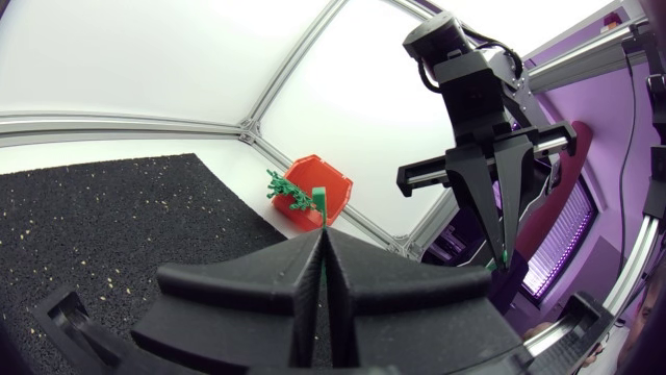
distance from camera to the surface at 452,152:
16.2 cm
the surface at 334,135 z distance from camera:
79.3 cm
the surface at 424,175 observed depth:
18.8 cm
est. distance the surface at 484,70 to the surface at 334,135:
67.9 cm
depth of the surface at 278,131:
83.5 cm
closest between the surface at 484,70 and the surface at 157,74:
the surface at 484,70
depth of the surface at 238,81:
64.8 cm
